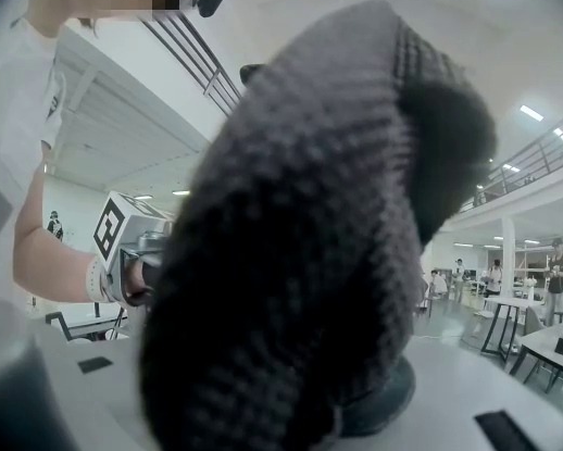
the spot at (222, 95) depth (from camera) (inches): 73.4
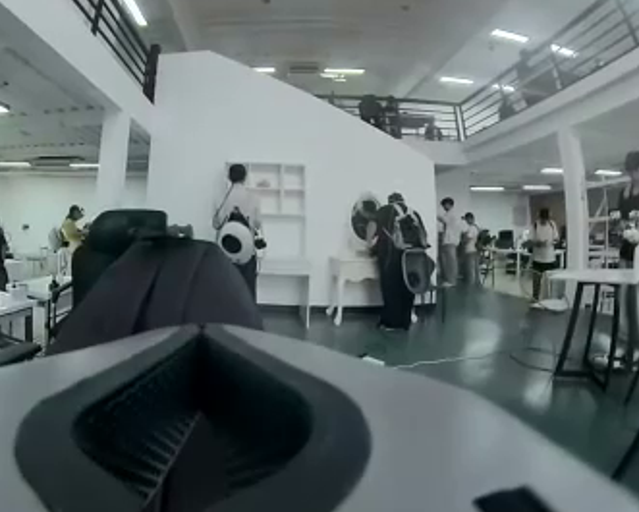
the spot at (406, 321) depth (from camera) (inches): 129.1
